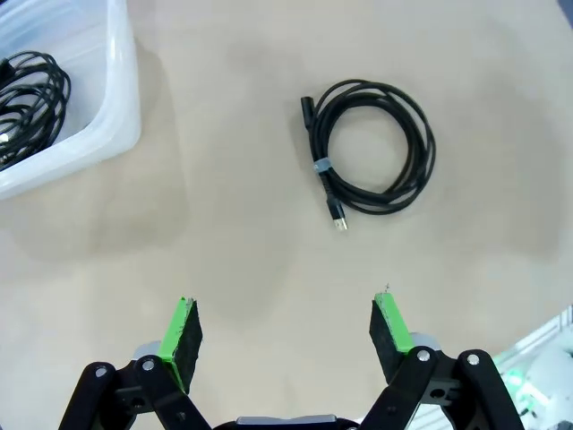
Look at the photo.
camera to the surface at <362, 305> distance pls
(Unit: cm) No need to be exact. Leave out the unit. 33
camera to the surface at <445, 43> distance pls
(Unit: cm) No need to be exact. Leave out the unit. 34
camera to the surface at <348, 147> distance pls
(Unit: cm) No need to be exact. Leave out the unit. 33
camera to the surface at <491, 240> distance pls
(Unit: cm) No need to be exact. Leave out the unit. 34
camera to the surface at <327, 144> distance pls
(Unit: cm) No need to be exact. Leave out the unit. 32
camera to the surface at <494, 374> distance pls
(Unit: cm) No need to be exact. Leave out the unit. 8
